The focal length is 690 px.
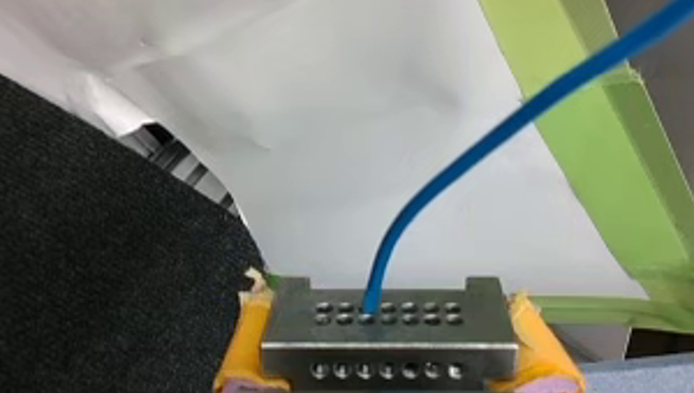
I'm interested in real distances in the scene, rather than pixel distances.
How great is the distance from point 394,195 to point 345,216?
0.168 ft

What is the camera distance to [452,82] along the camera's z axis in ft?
0.88

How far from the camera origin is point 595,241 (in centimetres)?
30.1

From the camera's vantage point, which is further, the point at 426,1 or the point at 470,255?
the point at 470,255

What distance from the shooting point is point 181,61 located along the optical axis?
0.37 meters

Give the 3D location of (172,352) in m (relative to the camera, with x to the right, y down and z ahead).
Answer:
(-0.110, 0.098, 0.440)

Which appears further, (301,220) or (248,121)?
(301,220)

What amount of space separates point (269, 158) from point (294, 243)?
74 mm

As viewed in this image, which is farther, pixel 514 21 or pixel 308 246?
pixel 308 246

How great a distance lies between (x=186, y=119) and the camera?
16.40 inches

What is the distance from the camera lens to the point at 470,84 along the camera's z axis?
0.870 ft

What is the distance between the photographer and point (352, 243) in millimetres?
409

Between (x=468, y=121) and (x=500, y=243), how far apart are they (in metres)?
0.08

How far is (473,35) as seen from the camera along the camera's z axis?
0.25 m

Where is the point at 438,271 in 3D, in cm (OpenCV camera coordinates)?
(5.0, 4.1, 38.0)

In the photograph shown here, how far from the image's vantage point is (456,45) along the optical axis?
254 millimetres

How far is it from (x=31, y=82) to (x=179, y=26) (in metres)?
0.16
